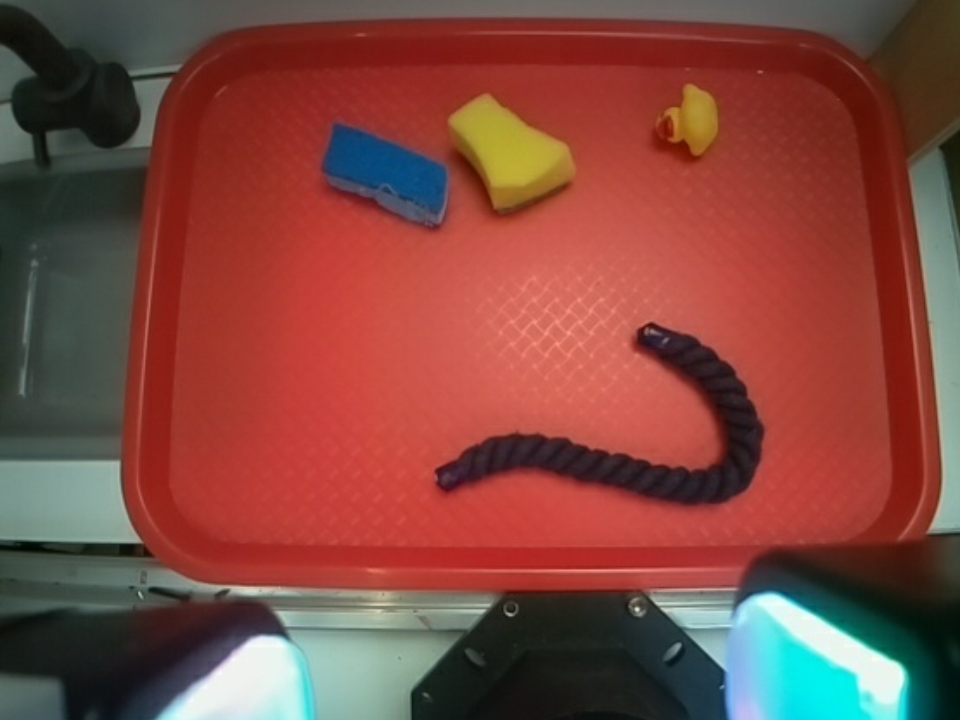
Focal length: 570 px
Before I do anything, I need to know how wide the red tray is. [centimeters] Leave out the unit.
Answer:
40.9
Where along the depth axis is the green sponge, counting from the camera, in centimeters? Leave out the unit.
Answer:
27.1
